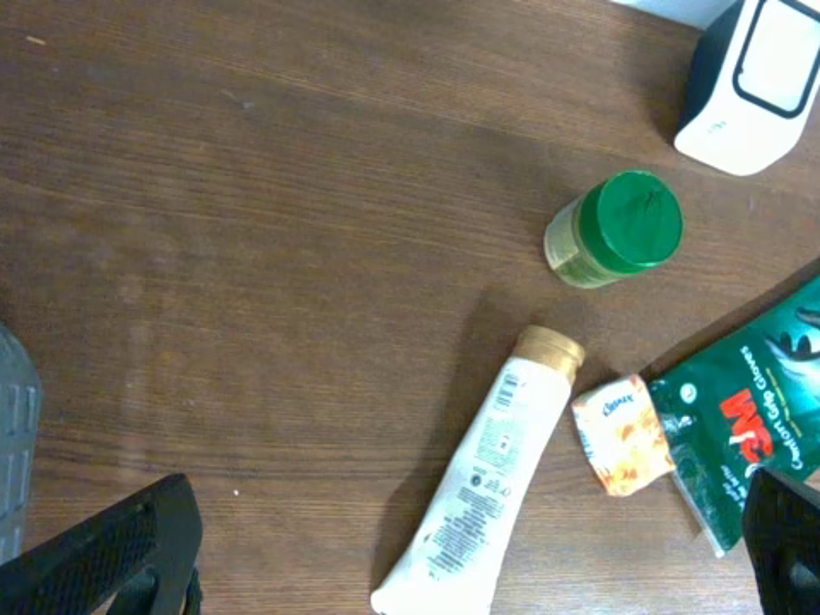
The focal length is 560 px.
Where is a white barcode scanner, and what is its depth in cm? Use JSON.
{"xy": [759, 57], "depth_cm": 43.1}
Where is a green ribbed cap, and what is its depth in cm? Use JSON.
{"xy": [631, 214], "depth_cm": 36.0}
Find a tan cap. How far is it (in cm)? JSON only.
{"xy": [544, 347], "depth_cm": 37.2}
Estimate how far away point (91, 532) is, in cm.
7.1
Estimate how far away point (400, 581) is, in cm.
34.3
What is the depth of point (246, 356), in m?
0.35
